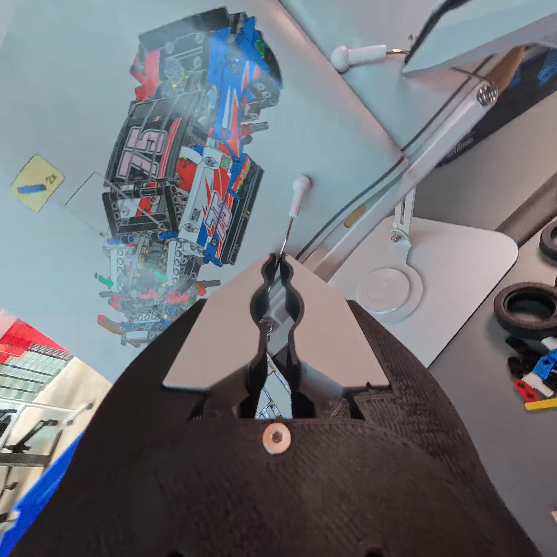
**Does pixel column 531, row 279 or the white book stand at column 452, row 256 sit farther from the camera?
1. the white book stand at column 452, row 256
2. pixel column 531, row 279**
1

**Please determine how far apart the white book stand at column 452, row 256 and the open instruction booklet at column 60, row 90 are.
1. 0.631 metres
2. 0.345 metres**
2

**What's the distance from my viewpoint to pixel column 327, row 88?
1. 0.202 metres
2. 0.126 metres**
2

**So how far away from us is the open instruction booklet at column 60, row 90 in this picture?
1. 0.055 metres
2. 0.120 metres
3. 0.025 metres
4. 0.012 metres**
2

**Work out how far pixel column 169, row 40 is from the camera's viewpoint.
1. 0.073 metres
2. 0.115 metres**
2

